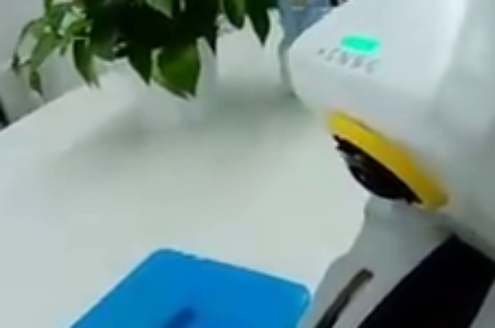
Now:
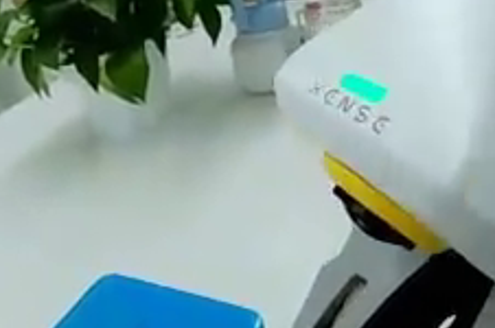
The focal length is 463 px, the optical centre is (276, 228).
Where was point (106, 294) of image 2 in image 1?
[157, 267]
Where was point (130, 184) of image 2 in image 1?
[178, 173]
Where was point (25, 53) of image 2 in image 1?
[77, 45]
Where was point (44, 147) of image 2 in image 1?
[92, 137]
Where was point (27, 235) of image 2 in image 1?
[75, 216]
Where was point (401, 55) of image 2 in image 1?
moved
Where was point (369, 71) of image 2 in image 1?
moved
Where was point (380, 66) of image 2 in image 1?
moved
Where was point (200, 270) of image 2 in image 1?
[246, 252]
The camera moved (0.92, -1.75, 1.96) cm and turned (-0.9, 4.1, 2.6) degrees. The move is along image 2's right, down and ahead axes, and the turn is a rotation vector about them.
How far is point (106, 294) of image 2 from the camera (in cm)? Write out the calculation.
Match in image 1: (157, 267)
Lens distortion: too large to triangulate
Depth by eye ≈ 28.5 cm
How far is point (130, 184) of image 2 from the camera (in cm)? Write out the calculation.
Match in image 1: (178, 173)
Lens distortion: too large to triangulate
Depth by eye ≈ 51.1 cm
